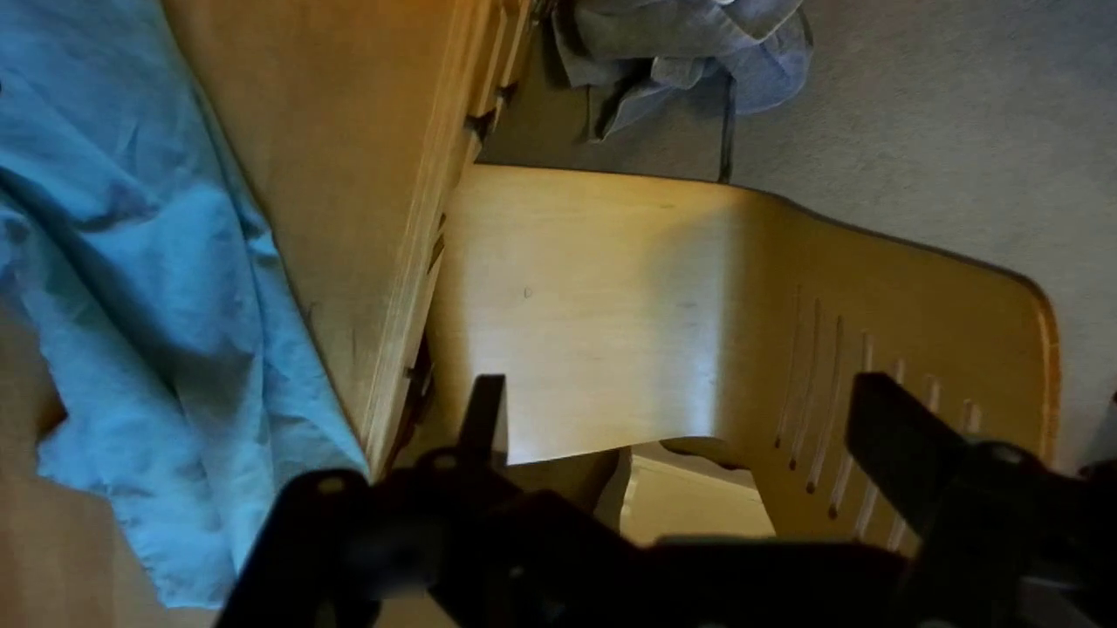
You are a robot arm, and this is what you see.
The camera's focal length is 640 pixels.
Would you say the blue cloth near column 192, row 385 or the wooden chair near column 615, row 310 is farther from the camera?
wooden chair

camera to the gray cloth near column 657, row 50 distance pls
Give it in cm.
91.3

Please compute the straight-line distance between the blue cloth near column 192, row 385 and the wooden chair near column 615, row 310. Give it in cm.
49.9

